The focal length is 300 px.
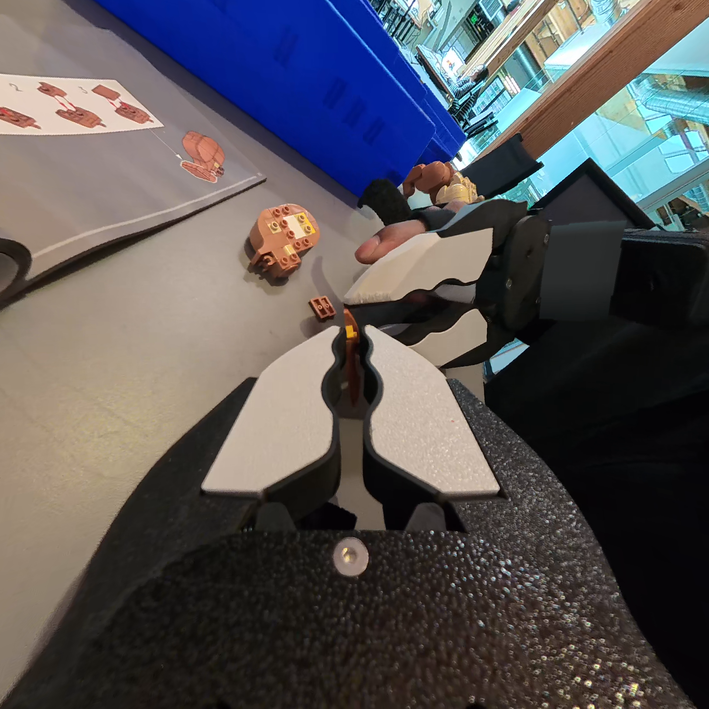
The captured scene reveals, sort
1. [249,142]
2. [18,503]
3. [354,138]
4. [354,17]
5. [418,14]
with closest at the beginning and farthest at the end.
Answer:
[18,503], [249,142], [354,138], [354,17], [418,14]

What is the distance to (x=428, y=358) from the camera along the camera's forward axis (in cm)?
16.5

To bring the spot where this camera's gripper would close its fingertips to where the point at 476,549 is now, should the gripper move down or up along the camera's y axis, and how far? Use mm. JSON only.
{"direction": "down", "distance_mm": 44}

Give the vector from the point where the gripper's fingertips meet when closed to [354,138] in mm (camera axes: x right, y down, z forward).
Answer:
(1, -198, 145)

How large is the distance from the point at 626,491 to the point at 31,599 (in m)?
0.307

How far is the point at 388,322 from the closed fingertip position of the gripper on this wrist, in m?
0.082

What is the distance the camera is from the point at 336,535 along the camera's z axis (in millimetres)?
51

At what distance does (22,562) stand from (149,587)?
3.09 inches

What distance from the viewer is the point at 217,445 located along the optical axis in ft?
0.237

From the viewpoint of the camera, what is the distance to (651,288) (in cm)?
14.5

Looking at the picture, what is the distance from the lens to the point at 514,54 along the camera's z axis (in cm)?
469.2

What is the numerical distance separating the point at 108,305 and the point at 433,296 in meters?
0.183

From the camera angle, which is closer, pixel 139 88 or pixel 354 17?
pixel 139 88

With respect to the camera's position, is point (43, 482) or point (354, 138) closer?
point (43, 482)

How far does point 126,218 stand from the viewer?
0.145m

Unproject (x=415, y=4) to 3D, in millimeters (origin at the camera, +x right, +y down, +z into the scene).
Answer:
(839, -4833, 4109)

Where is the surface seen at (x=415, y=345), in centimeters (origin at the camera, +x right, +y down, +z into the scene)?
(3.2, -0.5, 15.6)

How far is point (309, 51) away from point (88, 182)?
20.0 centimetres

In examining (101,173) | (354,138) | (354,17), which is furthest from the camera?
(354,17)

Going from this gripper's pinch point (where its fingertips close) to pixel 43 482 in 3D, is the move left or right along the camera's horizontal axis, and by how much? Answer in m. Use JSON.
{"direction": "left", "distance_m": 0.098}

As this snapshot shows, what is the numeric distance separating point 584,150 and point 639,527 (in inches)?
215.24

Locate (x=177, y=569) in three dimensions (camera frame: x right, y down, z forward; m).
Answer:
(-0.028, 0.034, 0.047)

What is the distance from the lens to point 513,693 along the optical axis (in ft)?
0.120

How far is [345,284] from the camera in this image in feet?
0.825

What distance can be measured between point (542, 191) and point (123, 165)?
193.20 inches

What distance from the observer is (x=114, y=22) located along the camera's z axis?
0.211 meters
